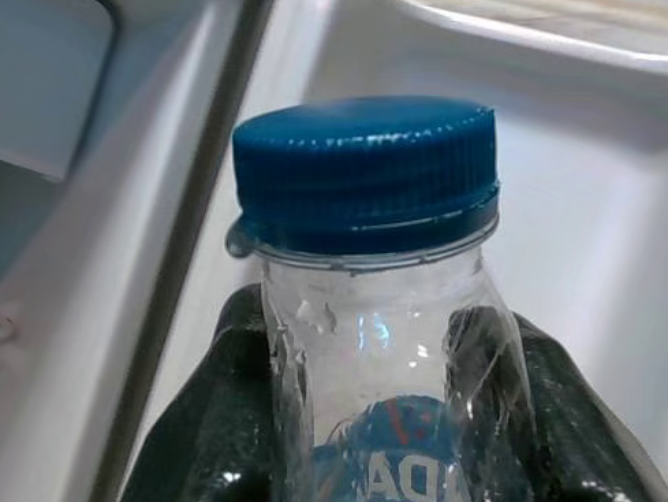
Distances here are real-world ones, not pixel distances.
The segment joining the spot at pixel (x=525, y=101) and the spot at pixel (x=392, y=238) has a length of 18 cm.
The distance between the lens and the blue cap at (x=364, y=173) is 6 cm.
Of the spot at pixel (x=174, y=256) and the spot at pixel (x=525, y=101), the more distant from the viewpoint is the spot at pixel (x=174, y=256).
